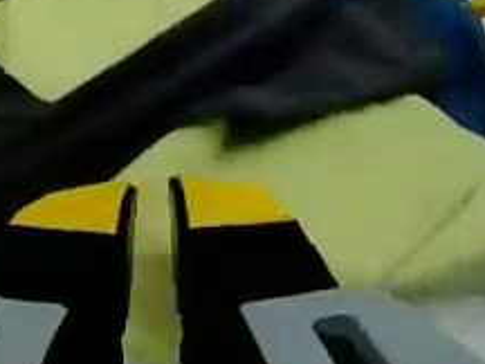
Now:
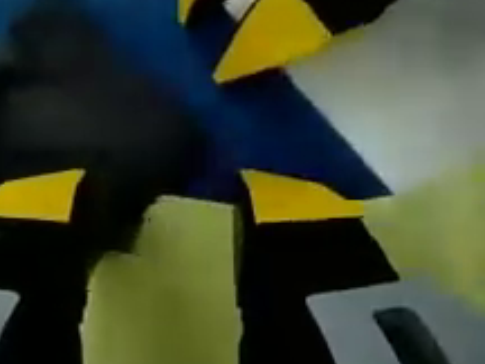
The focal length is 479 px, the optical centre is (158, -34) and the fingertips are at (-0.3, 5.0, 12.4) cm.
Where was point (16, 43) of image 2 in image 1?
out of view
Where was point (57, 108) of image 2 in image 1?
[373, 23]
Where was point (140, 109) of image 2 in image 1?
[420, 46]
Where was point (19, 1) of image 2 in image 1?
out of view
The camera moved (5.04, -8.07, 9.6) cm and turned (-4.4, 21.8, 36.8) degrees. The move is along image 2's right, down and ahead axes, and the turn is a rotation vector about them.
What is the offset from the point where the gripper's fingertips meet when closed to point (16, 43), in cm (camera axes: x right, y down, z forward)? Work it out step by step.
Same point in image 1: out of view, so can't triangulate
Estimated depth ~ 17.8 cm
Right of the camera ~ -5.5 cm
Down from the camera ~ 3.0 cm
Offset = (right, down, depth) - fingertips = (-5.5, 3.0, 17.8) - (-0.3, 5.0, 12.4) = (-5.2, -2.0, 5.4) cm
Would closing now pinch that exact spot? no
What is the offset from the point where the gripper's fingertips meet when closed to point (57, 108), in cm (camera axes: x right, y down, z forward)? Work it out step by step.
Same point in image 1: (373, 23)
Lens distortion: too large to triangulate
Estimated depth ~ 15.3 cm
Right of the camera ~ -3.4 cm
Down from the camera ~ 4.8 cm
Offset = (right, down, depth) - fingertips = (-3.4, 4.8, 15.3) - (-0.3, 5.0, 12.4) = (-3.1, -0.2, 2.9) cm
Would closing now pinch that exact spot? no
